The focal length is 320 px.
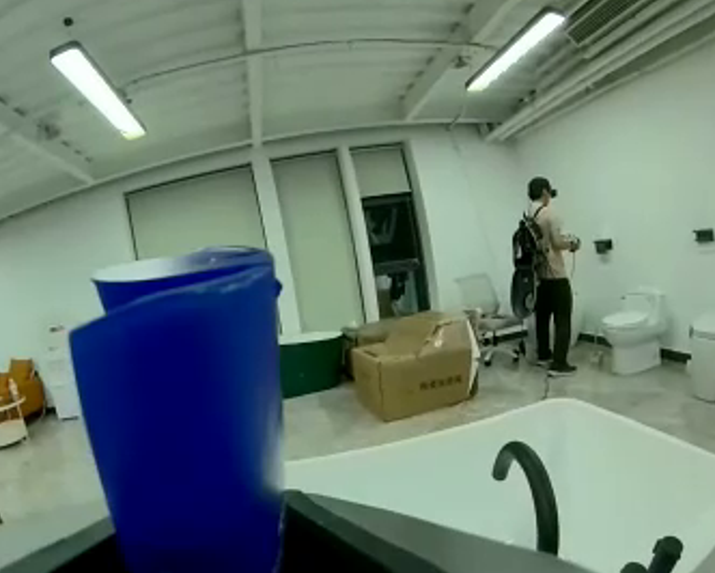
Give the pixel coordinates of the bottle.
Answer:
[181,464]

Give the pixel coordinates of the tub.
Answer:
(649, 468)

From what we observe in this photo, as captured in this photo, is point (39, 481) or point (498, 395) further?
point (498, 395)

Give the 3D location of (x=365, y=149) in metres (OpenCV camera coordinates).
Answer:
(0.144, -1.592, 3.925)

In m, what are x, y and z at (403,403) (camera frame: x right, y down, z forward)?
(0.353, 0.803, 2.290)

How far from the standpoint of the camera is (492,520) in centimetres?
89.6

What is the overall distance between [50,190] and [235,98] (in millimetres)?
2324

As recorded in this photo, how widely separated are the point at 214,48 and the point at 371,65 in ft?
4.53

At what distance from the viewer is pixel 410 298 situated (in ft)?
13.29

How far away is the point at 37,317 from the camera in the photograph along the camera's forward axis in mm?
2574

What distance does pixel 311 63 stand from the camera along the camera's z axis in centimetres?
254.8

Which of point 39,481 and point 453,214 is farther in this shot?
point 453,214

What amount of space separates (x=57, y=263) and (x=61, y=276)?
0.17 m

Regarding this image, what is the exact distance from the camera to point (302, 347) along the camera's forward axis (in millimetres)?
2926

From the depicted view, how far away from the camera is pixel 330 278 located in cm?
370.9

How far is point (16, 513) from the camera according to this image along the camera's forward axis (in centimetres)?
85.8

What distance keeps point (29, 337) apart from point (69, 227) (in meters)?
1.49

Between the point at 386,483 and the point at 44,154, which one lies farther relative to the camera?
the point at 44,154

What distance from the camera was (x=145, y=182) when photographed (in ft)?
10.15
